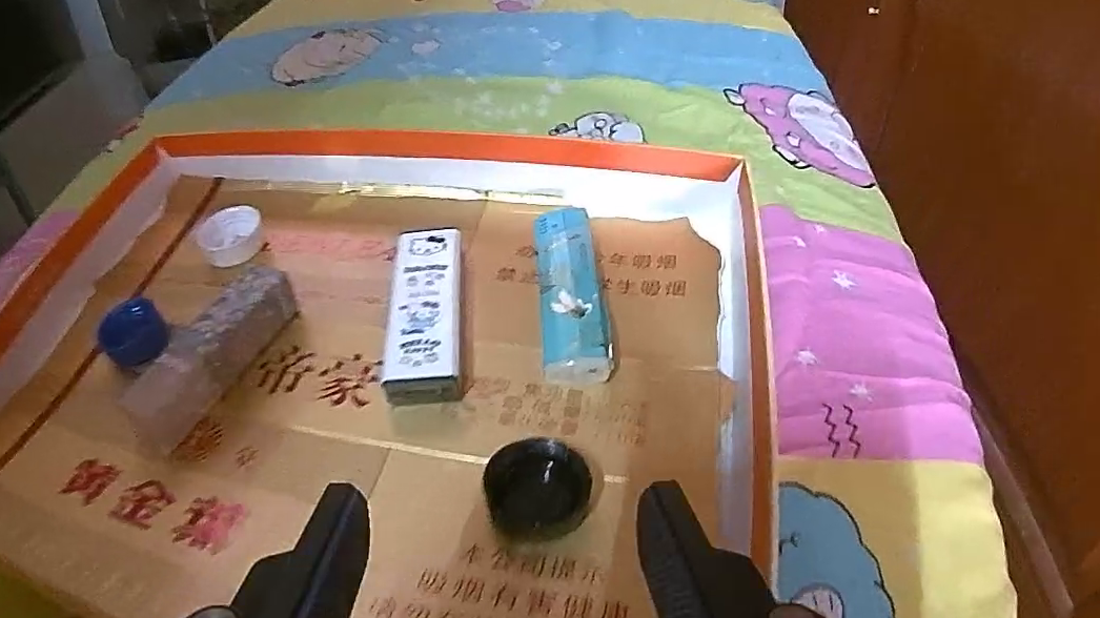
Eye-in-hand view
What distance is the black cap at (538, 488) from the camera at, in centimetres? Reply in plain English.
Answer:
The estimated depth of the black cap at (538, 488) from the camera is 17.6 cm.
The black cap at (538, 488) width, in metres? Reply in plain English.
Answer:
Width-wise, the black cap at (538, 488) comes in at 0.031 m.
